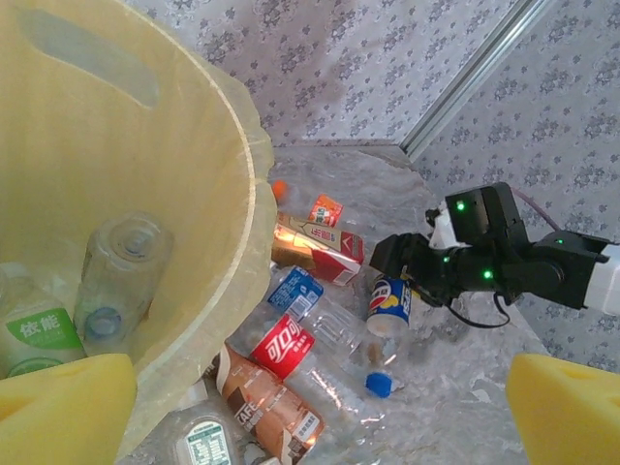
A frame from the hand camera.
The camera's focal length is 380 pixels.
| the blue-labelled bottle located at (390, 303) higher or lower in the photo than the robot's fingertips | higher |
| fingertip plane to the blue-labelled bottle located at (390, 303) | 349mm |
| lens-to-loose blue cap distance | 456mm |
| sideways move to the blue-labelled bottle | 96mm right |
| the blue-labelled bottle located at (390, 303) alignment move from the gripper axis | 96mm right / 231mm down |
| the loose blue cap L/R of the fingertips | right |
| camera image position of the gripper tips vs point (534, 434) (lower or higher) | higher |
